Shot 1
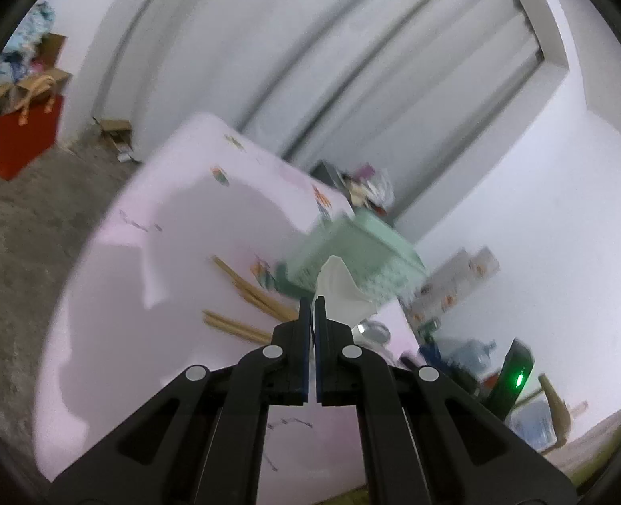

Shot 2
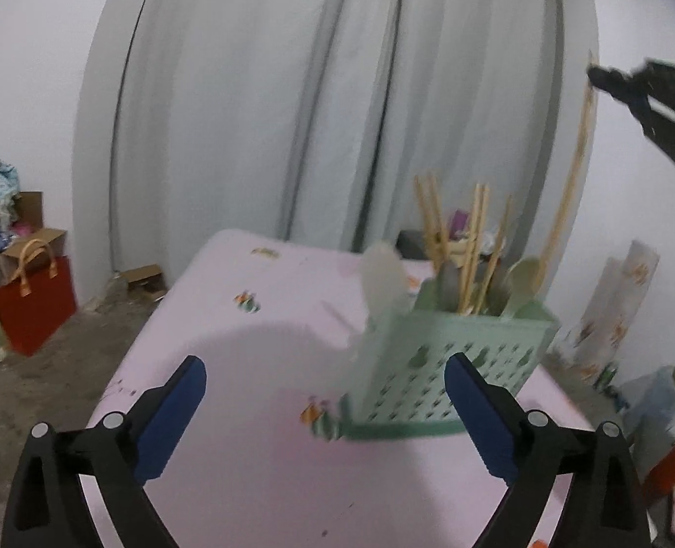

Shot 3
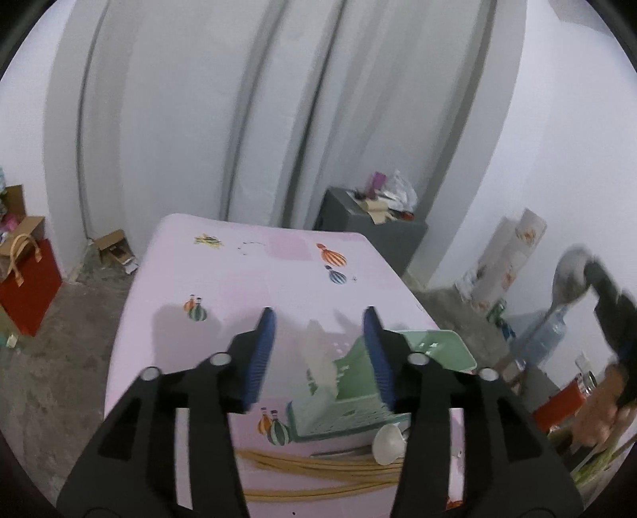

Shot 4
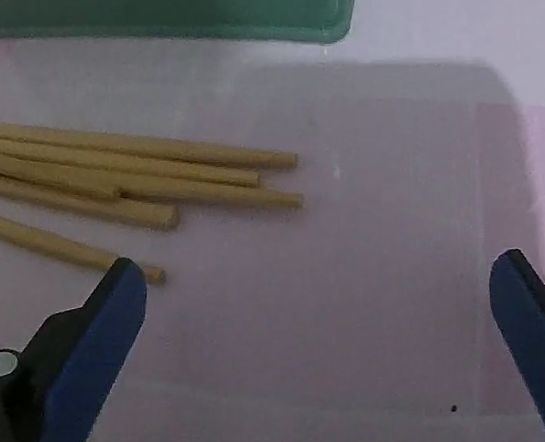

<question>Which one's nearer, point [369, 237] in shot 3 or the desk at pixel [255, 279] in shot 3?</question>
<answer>The desk at pixel [255, 279] in shot 3</answer>
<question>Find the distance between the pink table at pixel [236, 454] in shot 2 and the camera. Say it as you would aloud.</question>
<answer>Two hundred four millimetres</answer>
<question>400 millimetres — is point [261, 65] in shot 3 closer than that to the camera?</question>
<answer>No</answer>
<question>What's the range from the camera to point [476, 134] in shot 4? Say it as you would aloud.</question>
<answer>One hundred forty-three millimetres</answer>
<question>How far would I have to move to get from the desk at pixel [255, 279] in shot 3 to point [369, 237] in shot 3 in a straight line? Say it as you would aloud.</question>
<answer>Eight hundred forty-three millimetres</answer>
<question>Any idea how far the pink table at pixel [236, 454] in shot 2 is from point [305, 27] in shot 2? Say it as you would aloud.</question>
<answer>One thousand two hundred thirty-eight millimetres</answer>
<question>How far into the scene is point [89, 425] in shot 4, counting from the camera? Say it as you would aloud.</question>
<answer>Eighty-one millimetres</answer>
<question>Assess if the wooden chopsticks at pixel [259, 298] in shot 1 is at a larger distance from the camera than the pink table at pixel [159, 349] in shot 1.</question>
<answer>Yes</answer>
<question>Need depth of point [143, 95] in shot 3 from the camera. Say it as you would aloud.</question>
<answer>Six hundred one millimetres</answer>
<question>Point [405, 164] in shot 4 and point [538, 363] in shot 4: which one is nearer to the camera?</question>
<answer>Point [538, 363] in shot 4</answer>
